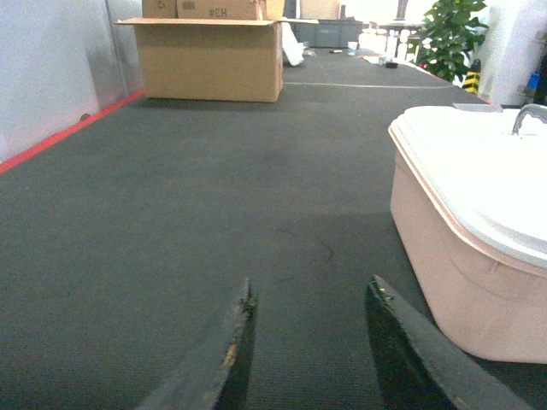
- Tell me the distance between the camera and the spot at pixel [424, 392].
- Around 67 mm.
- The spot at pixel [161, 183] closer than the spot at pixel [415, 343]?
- No.
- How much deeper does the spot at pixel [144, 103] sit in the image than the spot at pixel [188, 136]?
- Around 273 mm.
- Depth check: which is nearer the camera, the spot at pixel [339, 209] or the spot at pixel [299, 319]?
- The spot at pixel [299, 319].
